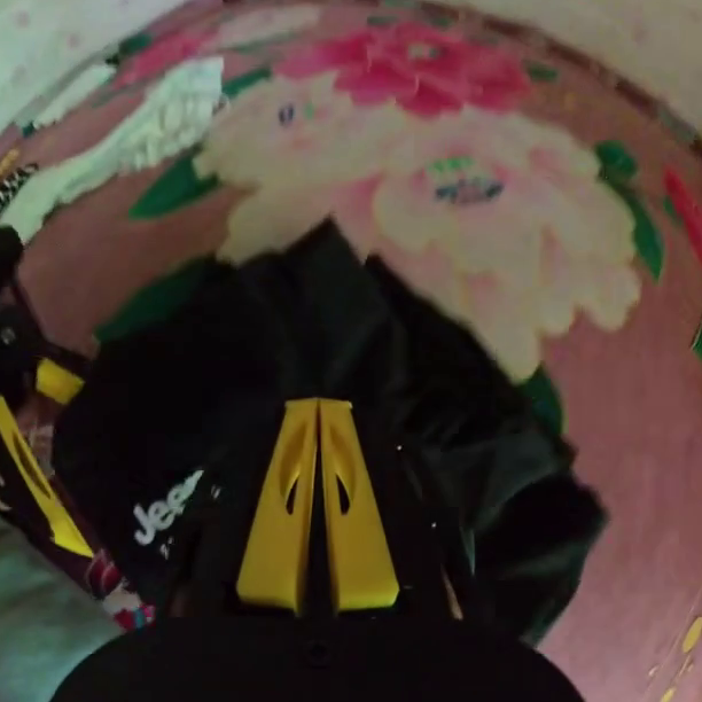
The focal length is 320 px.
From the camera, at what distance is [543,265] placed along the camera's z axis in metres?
0.41

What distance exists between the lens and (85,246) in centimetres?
46.1

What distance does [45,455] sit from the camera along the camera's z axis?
32.1cm

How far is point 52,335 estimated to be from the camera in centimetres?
39.1

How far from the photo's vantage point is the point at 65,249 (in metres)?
0.47

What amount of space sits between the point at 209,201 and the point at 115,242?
0.19m

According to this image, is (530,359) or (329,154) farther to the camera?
(329,154)

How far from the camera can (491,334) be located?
0.37m

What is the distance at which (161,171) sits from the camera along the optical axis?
0.52 meters

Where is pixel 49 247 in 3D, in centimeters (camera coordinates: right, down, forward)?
(-62.7, -25.8, 47.7)

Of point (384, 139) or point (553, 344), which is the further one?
point (384, 139)

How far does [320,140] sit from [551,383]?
534 mm

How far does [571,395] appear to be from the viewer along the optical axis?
0.34 metres

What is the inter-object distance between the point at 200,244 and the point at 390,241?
275 mm

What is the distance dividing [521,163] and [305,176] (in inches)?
15.14

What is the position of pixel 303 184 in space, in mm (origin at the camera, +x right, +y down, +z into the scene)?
(-69, -267, 474)

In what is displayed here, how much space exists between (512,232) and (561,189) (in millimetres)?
185

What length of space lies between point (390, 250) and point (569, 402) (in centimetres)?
29.6

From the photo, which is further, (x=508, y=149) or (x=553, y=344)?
(x=508, y=149)

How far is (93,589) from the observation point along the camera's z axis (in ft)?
0.84

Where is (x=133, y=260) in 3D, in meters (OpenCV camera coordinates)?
(-0.342, -0.159, 0.433)
